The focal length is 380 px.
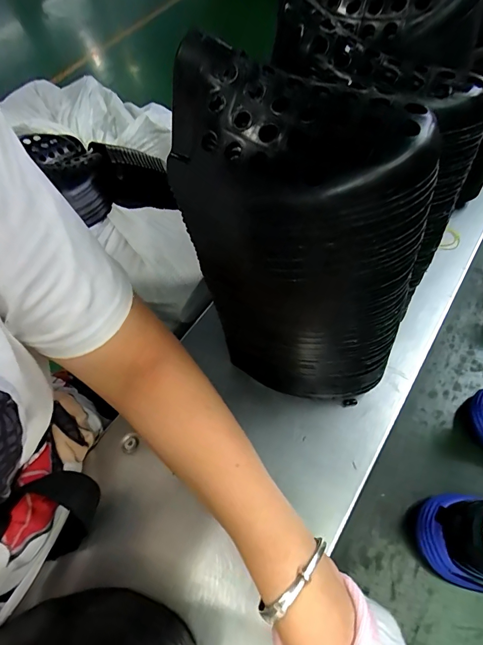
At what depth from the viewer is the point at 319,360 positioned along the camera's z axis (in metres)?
0.321

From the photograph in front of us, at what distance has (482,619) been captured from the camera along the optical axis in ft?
1.026

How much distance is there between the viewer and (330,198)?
0.647ft

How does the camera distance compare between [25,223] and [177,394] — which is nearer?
[25,223]

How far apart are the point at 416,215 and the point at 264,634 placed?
317mm

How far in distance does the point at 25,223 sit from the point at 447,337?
1.426ft

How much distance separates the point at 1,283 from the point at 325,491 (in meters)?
0.303

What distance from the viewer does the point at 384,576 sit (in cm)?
33.2

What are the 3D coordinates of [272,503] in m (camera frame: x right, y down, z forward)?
(0.021, 0.121, 0.252)

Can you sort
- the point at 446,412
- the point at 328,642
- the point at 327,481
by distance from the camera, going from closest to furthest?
the point at 328,642
the point at 327,481
the point at 446,412

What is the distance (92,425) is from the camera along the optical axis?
40.8 centimetres

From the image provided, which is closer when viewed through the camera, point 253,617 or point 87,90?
point 253,617

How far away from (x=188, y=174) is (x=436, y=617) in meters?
0.399

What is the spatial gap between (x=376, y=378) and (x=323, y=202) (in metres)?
0.217

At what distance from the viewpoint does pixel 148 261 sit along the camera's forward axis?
482mm

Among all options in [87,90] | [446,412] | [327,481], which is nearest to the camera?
[327,481]

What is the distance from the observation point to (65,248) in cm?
22.2

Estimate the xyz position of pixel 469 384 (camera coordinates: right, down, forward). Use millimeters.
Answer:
(247, 67, 408)

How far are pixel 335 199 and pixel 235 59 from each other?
0.093 meters

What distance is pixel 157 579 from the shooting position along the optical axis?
32.1 centimetres

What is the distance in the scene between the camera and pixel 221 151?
0.213 meters

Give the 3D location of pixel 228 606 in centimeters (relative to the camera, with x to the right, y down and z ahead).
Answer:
(-1.0, 22.5, 29.9)

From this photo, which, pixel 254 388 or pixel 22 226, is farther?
pixel 254 388
